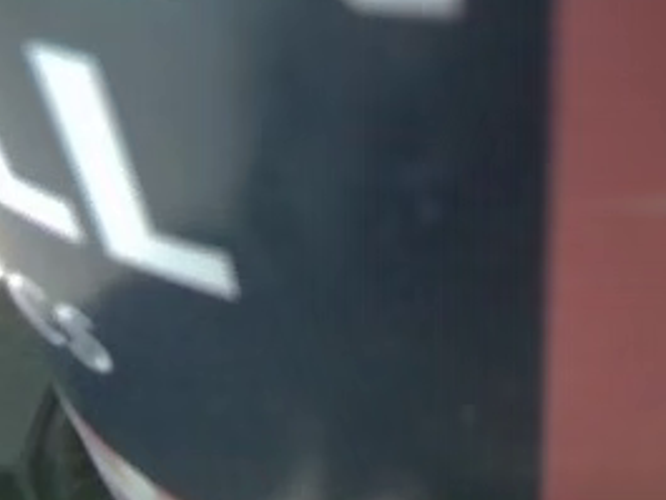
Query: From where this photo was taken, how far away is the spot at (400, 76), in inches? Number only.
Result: 1.5
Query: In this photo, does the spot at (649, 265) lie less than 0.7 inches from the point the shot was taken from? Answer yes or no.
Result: no
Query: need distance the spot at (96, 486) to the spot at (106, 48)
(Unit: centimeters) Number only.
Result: 3.4
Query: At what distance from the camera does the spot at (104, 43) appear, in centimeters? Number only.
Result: 4.2
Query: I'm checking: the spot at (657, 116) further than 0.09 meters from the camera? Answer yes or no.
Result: no
